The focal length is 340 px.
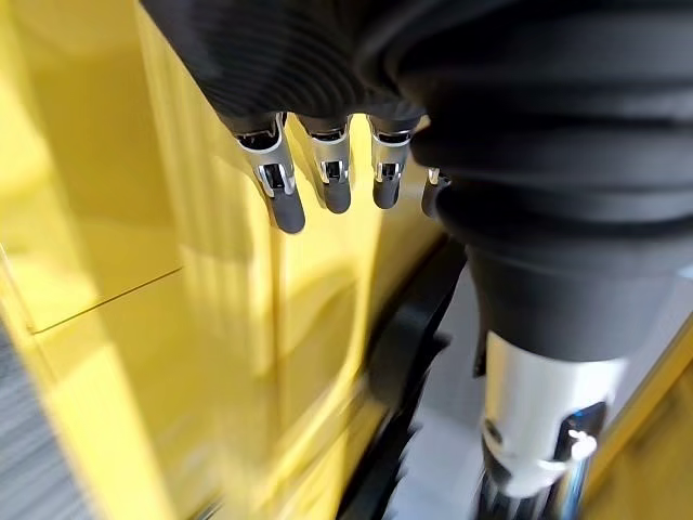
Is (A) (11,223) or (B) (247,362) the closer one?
(B) (247,362)

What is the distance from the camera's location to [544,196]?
52mm

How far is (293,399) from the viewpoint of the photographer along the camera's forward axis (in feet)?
0.712

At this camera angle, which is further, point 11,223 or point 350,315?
point 11,223

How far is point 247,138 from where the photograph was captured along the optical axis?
10.3cm

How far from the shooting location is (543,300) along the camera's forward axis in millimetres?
61

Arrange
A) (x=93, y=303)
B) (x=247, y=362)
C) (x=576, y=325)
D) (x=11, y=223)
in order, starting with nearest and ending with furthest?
(x=576, y=325)
(x=247, y=362)
(x=11, y=223)
(x=93, y=303)

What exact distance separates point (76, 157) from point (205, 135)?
408 millimetres

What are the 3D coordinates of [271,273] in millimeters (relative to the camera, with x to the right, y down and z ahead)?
(-39, -3, 158)

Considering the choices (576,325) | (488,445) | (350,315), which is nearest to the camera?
(576,325)

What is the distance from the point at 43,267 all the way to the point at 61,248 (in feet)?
0.094

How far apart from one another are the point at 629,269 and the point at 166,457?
0.831m

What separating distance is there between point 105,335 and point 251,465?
407 mm

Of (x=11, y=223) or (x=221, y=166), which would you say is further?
(x=11, y=223)

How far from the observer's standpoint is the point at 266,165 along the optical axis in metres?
0.115

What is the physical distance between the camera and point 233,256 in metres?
0.151

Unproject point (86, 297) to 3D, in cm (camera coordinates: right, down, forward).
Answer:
(-36.6, 2.5, 46.5)

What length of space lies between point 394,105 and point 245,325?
12.5 centimetres

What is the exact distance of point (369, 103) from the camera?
0.081 m

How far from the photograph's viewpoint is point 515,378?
0.248 feet

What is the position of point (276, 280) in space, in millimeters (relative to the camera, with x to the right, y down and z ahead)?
(-37, 0, 161)

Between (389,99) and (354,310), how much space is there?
0.594 feet

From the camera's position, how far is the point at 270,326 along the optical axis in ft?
0.561
